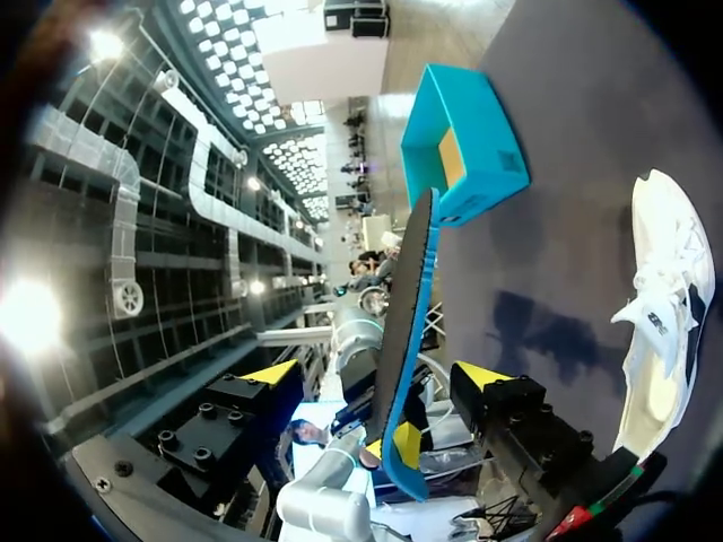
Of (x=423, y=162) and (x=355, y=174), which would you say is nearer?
(x=423, y=162)

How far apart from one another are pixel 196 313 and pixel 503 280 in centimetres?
619.7

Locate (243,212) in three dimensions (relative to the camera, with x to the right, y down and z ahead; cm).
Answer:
(-420.1, -202.9, 641.9)

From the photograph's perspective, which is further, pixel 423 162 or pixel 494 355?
pixel 423 162

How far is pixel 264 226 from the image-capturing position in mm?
7175

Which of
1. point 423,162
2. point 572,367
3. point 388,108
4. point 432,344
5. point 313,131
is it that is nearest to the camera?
point 572,367

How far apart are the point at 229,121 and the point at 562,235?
322.78 inches

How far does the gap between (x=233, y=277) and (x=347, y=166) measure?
510.4 centimetres

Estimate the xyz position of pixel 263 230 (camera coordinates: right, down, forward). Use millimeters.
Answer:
(-3755, -1541, 7124)

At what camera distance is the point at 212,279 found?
518.6 centimetres

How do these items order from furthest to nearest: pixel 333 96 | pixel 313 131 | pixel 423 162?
pixel 313 131, pixel 333 96, pixel 423 162

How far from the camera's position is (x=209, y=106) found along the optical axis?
12.865 feet

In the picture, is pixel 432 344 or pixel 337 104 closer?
pixel 432 344

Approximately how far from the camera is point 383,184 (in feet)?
17.81

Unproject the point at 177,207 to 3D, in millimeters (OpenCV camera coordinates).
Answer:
(-4623, -1630, 3881)

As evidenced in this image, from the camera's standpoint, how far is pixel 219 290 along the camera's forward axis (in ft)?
17.83

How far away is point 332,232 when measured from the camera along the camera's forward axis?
791.1 centimetres

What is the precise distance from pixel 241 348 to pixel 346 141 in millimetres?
7316

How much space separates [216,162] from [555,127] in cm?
732.5

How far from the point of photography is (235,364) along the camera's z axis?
17.522 ft

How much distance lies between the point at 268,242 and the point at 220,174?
2866 millimetres

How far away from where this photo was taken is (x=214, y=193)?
5080 millimetres

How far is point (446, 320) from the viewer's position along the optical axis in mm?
896
